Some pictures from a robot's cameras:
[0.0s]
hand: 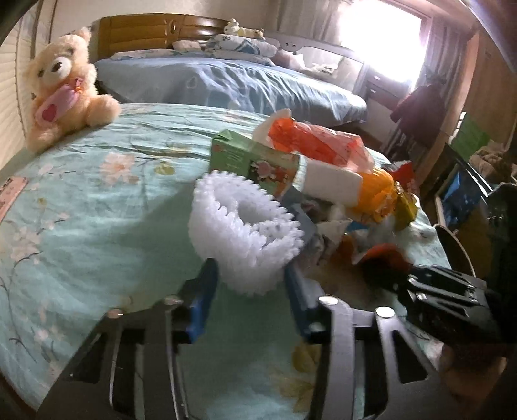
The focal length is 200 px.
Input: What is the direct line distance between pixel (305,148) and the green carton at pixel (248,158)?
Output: Roughly 0.057 meters.
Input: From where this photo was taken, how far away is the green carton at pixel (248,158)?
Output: Estimated at 0.177 meters.
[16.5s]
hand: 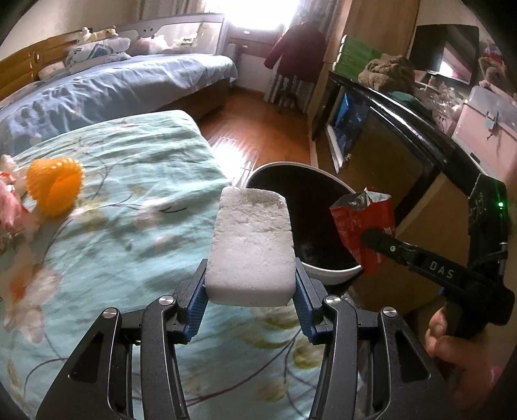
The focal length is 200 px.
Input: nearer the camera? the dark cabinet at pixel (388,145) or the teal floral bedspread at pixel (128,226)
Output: Should be the teal floral bedspread.
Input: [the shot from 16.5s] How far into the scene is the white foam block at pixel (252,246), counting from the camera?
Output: Roughly 0.107 meters.
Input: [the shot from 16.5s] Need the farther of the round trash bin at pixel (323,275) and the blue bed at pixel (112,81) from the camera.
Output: The blue bed is farther.
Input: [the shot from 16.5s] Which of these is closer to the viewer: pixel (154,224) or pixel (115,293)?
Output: Pixel (115,293), by the look of it.
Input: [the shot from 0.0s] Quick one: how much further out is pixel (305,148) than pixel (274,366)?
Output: by 0.087 meters
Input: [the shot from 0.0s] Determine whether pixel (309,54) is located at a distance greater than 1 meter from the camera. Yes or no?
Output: Yes
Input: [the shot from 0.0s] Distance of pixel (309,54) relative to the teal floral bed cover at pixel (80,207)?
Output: Roughly 2.431 meters.
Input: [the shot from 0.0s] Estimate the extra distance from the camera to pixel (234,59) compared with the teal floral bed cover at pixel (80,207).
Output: 1.211 meters, approximately.
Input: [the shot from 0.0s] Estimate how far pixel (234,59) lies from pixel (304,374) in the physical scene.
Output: Straight line: 1.916 meters.
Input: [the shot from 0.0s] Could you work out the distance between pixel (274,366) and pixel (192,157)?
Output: Around 0.223 meters.
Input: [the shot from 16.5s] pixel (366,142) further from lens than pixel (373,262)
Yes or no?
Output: Yes
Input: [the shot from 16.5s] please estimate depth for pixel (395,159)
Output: Looks like 0.336 meters.
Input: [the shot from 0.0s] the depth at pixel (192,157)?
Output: 0.226 meters or so.
